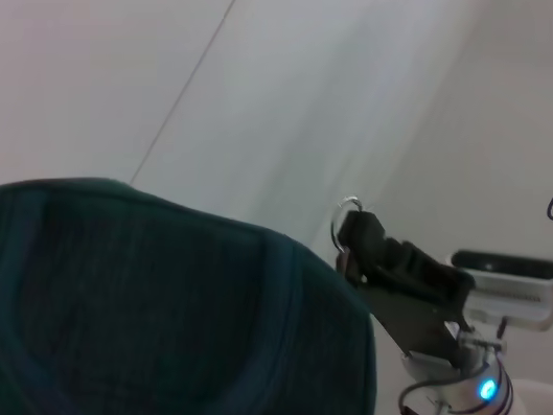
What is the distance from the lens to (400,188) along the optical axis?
164.6 cm

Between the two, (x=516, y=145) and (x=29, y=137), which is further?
(x=516, y=145)

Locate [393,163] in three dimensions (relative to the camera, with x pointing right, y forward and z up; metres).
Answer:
(0.297, 1.612, 0.112)

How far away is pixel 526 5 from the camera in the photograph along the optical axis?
5.288 ft

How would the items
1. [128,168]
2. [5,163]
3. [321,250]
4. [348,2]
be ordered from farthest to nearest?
[321,250] → [348,2] → [128,168] → [5,163]

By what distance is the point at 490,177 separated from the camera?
1584 mm

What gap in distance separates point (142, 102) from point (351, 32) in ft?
1.505

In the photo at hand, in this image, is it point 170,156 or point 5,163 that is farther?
point 170,156

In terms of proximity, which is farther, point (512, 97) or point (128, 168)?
point (512, 97)

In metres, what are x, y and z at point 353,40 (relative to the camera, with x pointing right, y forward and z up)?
(0.125, 1.029, 0.270)

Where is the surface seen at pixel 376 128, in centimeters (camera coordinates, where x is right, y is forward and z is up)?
(21.2, 134.5, 16.9)

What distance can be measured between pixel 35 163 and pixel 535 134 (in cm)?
130.8

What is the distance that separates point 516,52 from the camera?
160.1cm

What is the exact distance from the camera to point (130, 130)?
67.3 cm

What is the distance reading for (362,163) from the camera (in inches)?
54.41

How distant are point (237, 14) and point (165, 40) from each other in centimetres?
11.7

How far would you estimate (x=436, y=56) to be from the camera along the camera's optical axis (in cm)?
147.4

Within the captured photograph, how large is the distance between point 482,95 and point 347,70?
68.0cm

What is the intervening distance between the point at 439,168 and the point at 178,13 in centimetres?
110.8

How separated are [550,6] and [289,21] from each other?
104.6 centimetres

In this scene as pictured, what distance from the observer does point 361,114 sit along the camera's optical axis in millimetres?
1222

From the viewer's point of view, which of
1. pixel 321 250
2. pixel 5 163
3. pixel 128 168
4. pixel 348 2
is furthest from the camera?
pixel 321 250

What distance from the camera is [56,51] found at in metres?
0.544
